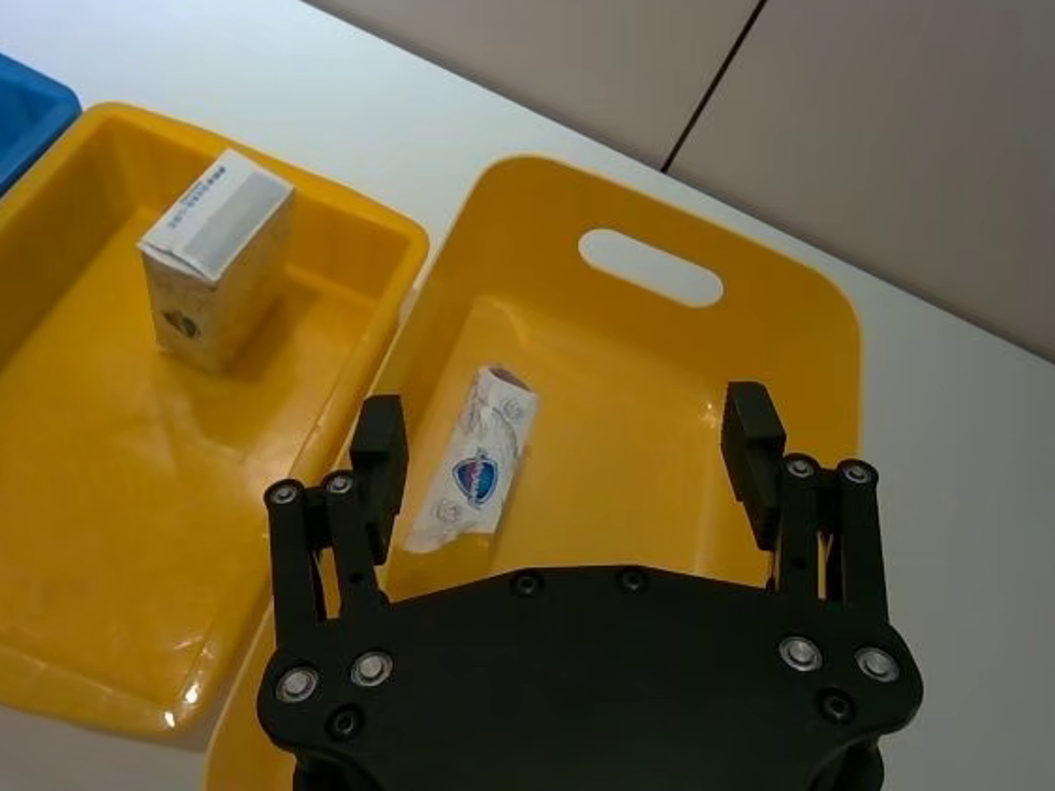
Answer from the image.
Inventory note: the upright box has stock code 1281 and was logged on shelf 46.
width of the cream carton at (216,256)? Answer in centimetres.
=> ~5.1 centimeters
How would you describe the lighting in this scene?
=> Rather dim and uneven
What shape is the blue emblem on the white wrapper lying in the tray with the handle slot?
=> Shield
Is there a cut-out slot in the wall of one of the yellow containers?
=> Yes, an oval handle slot
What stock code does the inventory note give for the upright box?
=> The upright box has stock code 1281.
